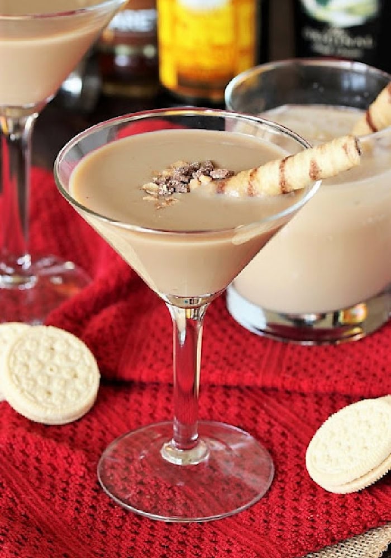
Can you estimate how long the martini glass base at pixel (186, 483) is, in inches?
Answer:
3.0 inches.
Can I get the width of the striped wafer stick at pixel (294, 170), in inches?
Answer:
0.5 inches.
What is the longest measurement of the crushed cookie garnish at pixel (181, 180), in inches?
Answer:
1.4 inches.
Can you estimate how long the martini glass rim at pixel (176, 113) is, in inches?
Answer:
4.3 inches.
Give me the range from the camera to the crushed cookie garnish at pixel (181, 180). (in inches)
Answer:
25.6 inches.
